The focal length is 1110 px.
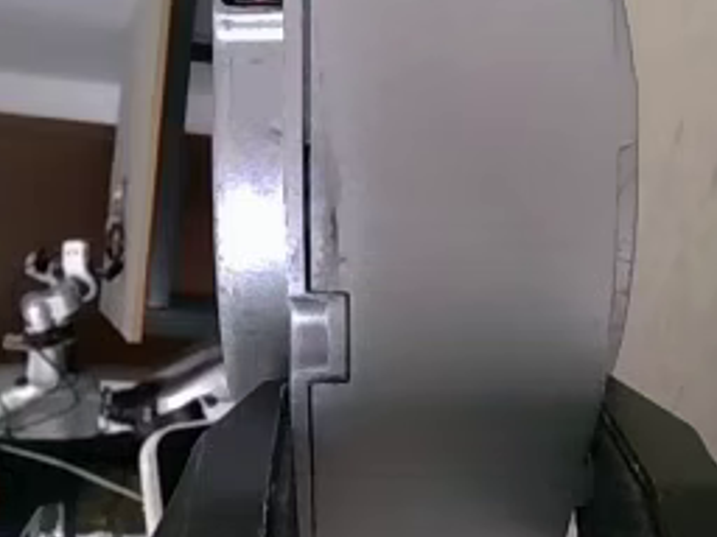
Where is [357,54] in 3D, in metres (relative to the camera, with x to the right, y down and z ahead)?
(0.000, -0.017, 0.086)

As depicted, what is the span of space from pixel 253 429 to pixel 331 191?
2.0 cm

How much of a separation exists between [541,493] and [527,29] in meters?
0.039

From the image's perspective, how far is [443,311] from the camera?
0.087 metres

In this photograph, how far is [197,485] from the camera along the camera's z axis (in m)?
0.080

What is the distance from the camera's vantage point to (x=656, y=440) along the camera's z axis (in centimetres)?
8.7

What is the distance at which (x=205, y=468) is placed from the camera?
0.082m

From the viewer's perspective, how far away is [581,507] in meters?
0.097

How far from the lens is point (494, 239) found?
0.086m

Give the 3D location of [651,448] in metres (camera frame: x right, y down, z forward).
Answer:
(0.022, 0.014, 0.086)

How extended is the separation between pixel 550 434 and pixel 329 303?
22 mm

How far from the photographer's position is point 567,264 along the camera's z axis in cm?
8.7

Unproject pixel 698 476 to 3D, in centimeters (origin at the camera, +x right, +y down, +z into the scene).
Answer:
(2.5, 1.5, 8.2)

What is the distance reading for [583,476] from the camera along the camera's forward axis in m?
0.094

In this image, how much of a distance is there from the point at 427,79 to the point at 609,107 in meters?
0.014

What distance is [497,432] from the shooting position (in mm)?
92
